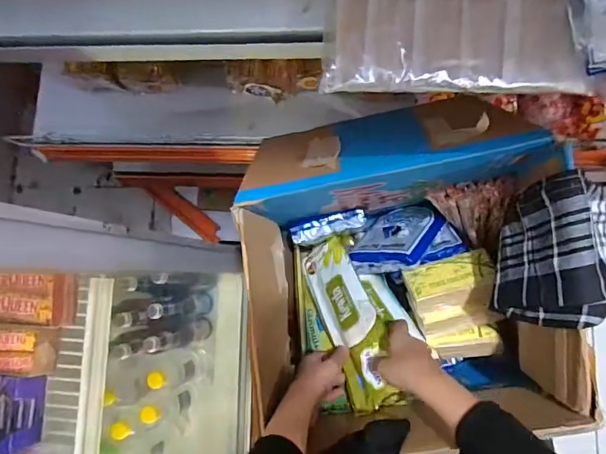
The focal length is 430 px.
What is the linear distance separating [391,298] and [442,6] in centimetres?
42.6

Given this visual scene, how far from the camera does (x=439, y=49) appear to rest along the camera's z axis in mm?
303

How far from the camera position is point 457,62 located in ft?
0.980

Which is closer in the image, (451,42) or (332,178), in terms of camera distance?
(451,42)

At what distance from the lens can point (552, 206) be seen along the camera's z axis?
0.423 metres

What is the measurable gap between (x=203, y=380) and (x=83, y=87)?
0.684 meters

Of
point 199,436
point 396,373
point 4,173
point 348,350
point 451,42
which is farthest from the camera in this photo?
point 4,173

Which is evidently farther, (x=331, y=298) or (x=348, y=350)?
(x=331, y=298)

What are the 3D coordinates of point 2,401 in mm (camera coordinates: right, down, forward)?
(-446, 260, 676)

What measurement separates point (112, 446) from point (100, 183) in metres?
0.810

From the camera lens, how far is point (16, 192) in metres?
1.432

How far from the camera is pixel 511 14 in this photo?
295 mm

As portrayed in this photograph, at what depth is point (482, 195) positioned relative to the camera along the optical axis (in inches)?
22.50

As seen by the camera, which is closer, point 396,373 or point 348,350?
point 396,373

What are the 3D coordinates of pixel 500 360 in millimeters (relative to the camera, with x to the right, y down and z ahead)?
(301, 204, 642)

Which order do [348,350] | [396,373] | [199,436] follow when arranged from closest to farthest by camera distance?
[396,373], [348,350], [199,436]

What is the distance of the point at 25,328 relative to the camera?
66.4 cm

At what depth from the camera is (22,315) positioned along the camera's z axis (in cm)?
66.5

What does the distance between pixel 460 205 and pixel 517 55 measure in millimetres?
314

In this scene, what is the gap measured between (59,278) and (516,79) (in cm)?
66.0

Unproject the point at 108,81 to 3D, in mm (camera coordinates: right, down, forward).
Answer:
(-287, -217, 664)

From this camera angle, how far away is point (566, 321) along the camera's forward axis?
0.407 meters

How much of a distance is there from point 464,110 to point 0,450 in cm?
78.6
